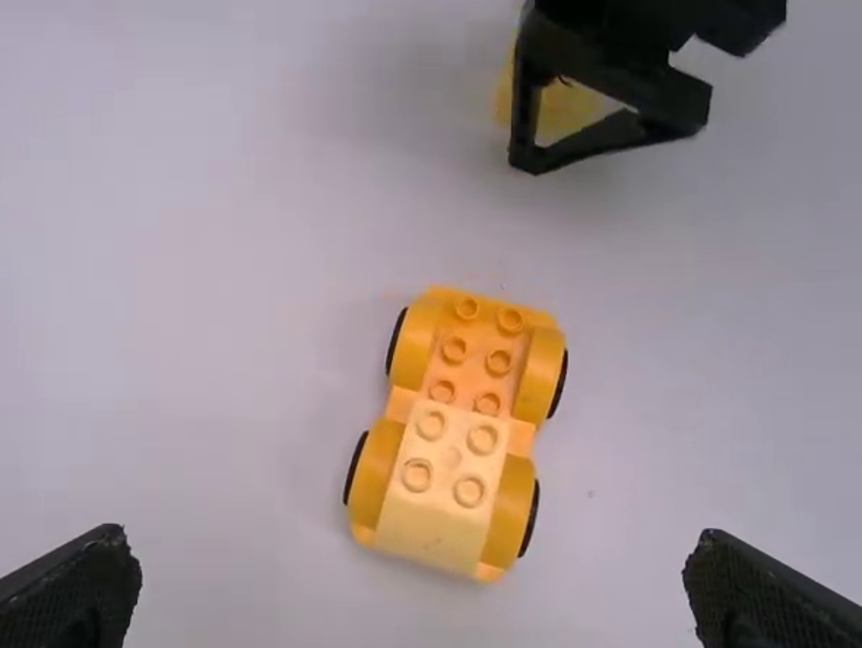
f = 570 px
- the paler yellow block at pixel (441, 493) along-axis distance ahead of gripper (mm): 63
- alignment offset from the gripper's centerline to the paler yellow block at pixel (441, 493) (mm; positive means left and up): [-10, -38]
